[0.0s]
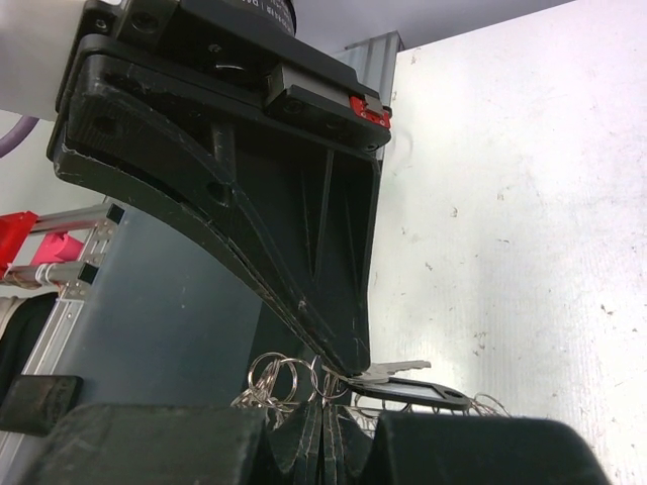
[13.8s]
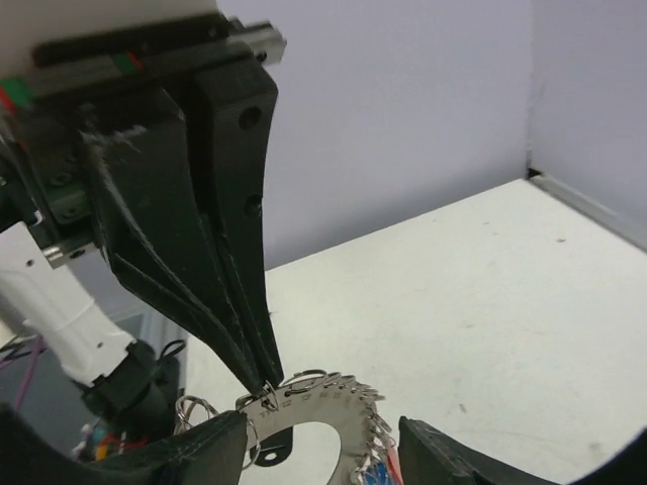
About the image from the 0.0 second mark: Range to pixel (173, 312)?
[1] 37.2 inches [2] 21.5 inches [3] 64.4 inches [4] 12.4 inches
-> [2]
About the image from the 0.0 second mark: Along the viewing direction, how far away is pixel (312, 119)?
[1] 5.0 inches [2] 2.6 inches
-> [1]
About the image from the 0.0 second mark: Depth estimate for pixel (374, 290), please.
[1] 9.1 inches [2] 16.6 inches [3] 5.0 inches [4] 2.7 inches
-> [2]
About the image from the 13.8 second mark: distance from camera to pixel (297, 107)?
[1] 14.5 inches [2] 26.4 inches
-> [2]
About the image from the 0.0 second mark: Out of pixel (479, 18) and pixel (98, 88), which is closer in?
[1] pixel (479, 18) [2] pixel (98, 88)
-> [2]
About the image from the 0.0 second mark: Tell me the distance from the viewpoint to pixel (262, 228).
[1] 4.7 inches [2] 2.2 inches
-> [1]
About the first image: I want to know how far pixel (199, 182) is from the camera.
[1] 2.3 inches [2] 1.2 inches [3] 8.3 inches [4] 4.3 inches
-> [4]
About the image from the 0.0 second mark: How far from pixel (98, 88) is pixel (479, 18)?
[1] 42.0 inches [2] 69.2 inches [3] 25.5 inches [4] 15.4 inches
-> [3]
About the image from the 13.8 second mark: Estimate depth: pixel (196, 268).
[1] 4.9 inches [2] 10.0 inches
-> [1]
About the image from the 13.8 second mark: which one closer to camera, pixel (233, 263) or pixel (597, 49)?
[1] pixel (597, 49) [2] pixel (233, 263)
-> [2]
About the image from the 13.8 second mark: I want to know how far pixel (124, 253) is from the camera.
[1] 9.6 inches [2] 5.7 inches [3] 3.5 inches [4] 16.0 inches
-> [2]
